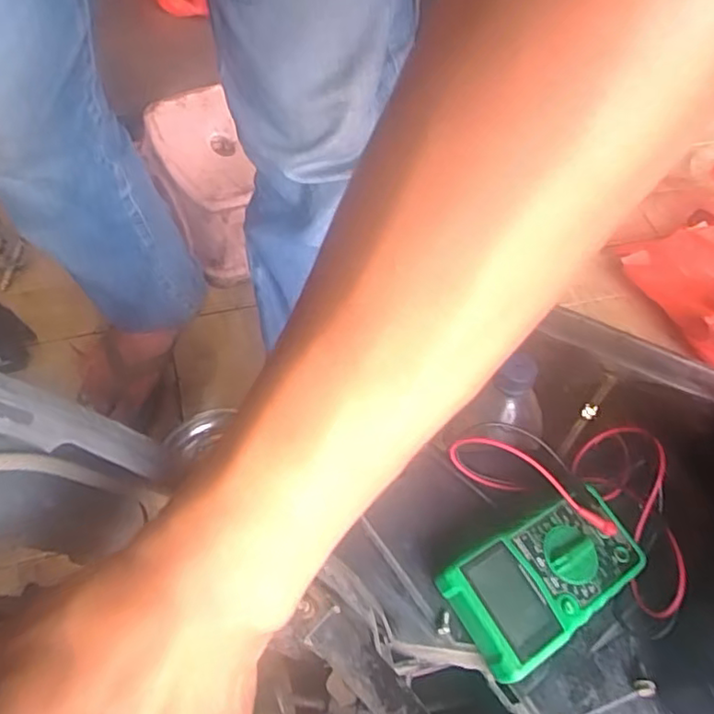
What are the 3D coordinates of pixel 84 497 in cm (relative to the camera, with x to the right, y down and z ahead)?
(-12.2, 6.3, 28.1)

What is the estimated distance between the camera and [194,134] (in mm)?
932

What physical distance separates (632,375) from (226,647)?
0.82 metres

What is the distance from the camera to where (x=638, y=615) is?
0.45 metres

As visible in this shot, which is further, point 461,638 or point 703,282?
point 703,282

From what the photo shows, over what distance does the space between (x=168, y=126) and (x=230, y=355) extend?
0.36 metres

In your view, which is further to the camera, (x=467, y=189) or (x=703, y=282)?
(x=703, y=282)

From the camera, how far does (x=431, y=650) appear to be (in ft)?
1.34

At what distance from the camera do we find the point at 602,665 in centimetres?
42.4

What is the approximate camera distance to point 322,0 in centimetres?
38.9

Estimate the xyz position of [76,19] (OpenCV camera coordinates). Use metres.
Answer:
(-0.193, -0.232, 0.432)

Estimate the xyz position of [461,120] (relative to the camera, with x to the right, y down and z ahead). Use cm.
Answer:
(2.3, -5.3, 14.1)

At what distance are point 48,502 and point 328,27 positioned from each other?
322mm

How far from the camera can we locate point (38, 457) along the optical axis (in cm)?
26.2

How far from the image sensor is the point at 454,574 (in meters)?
0.40

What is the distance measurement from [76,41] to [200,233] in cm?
44.5

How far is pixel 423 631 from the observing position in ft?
1.34

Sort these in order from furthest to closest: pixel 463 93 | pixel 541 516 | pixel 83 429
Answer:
pixel 541 516, pixel 83 429, pixel 463 93

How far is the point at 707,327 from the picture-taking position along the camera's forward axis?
0.90 metres

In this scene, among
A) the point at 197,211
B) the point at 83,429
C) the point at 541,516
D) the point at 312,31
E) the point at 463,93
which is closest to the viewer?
the point at 463,93

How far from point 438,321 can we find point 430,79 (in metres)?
0.06

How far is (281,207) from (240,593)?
1.275 ft

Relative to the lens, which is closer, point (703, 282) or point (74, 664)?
point (74, 664)
